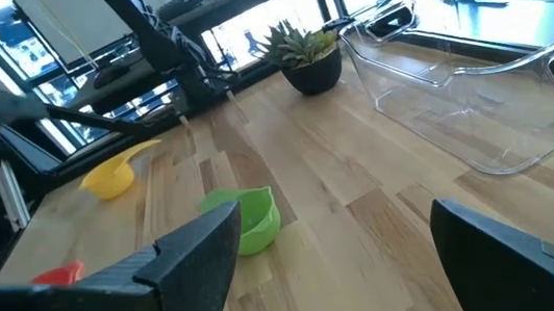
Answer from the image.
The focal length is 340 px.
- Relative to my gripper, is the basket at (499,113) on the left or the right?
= right
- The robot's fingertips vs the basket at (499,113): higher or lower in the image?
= lower
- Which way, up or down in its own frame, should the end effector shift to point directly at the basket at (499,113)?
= down
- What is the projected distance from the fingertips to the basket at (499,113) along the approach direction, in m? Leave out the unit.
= 0.249
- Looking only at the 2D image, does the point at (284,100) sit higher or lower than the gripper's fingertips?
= higher
